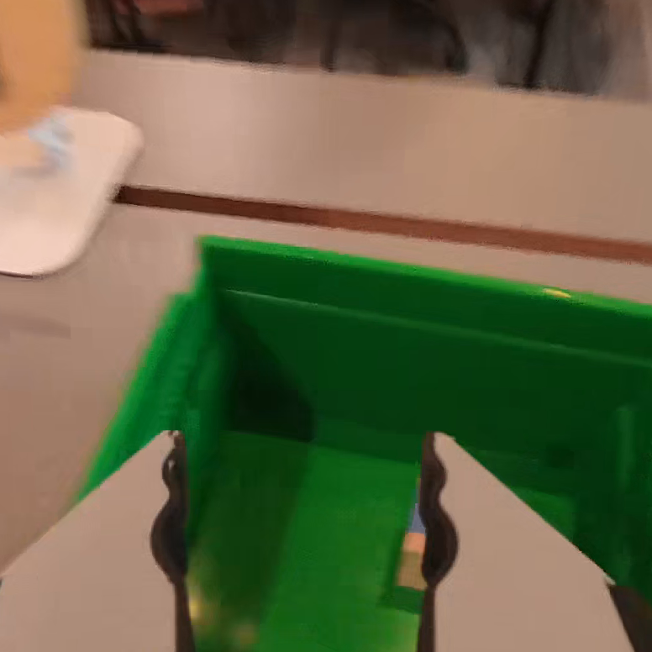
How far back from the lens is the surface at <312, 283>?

About 12.3 inches.

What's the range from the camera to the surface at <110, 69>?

I'd say 23.8 inches.

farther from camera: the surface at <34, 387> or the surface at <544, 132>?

I think the surface at <544, 132>.

